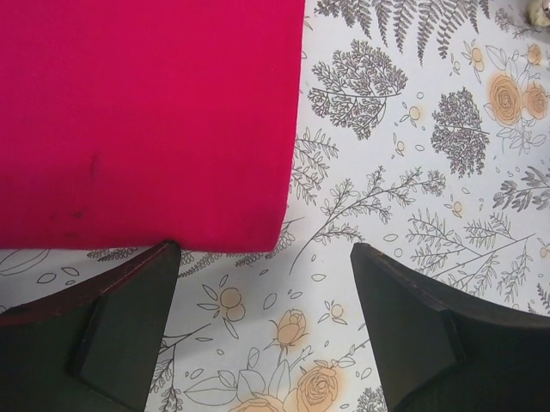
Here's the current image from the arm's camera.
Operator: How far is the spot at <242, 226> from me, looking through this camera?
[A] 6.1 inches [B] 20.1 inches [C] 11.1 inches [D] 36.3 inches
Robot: A
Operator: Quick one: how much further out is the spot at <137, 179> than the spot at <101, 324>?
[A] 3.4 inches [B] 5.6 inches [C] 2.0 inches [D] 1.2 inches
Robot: C
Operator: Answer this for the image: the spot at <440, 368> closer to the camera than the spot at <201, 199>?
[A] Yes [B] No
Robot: A
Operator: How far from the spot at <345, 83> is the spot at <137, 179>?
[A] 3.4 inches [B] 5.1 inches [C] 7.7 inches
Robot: B
